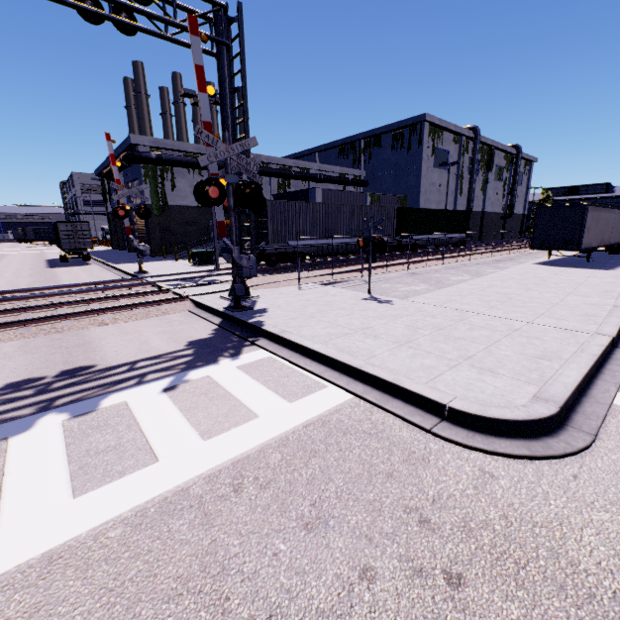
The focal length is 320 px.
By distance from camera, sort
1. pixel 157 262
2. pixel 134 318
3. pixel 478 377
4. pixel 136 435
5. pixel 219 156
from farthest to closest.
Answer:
pixel 157 262, pixel 134 318, pixel 219 156, pixel 478 377, pixel 136 435

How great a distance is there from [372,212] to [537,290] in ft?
46.9

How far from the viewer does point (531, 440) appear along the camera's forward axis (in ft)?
13.1

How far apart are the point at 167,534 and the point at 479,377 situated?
4.80 meters

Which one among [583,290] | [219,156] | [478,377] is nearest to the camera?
[478,377]

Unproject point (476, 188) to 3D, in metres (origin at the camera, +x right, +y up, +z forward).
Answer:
(27.01, 19.67, 51.00)

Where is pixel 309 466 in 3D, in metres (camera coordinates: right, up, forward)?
(-0.01, -1.82, 3.70)

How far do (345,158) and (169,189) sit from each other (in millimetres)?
28967

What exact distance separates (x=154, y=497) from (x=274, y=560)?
4.85 feet

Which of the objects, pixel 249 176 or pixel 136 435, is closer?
pixel 136 435

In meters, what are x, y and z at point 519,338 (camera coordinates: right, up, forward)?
(4.66, -0.62, 7.04)

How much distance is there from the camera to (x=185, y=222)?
32.6 meters

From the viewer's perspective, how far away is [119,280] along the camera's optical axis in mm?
16009

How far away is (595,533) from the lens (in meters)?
2.86

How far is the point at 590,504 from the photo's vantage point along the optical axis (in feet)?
10.3

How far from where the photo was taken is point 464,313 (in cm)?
912

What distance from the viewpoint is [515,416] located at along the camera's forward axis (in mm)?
4115

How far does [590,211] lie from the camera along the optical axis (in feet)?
61.9

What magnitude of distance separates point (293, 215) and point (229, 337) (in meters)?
13.2

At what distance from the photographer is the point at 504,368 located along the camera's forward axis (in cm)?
554

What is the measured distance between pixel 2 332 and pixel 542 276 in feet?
68.5

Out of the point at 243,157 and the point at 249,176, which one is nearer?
the point at 243,157
